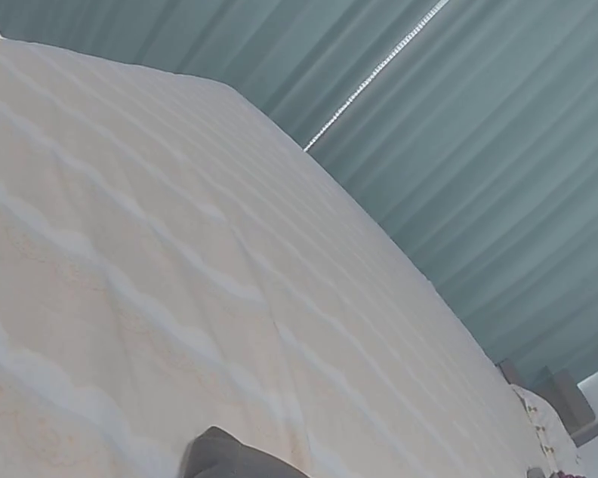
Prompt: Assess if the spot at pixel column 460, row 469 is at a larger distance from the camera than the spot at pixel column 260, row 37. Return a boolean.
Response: false

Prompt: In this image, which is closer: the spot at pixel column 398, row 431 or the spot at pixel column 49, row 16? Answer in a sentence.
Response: Checking the spot at pixel column 398, row 431 against the spot at pixel column 49, row 16, the one with less depth is the spot at pixel column 398, row 431.

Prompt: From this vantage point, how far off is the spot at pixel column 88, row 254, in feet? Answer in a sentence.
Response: The distance from the camera to the spot at pixel column 88, row 254 is 0.6 feet.

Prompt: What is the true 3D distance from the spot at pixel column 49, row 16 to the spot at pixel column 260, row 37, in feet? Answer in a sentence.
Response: Between the spot at pixel column 49, row 16 and the spot at pixel column 260, row 37, the distance is 3.0 feet.

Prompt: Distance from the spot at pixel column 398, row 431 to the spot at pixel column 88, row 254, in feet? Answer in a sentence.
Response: The Euclidean distance from the spot at pixel column 88, row 254 to the spot at pixel column 398, row 431 measures 0.9 feet.

